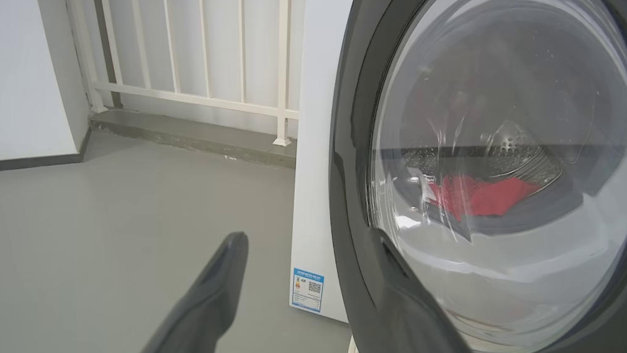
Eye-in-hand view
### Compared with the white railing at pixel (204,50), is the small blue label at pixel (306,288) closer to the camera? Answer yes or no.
Yes.

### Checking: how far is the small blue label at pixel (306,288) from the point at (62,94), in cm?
Roughly 114.5 cm.

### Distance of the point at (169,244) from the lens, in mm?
Roughly 797 mm.

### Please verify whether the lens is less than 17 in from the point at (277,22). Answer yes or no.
No.

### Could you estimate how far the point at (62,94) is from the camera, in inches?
Roughly 42.9 in.

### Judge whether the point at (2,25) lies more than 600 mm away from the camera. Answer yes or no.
Yes.

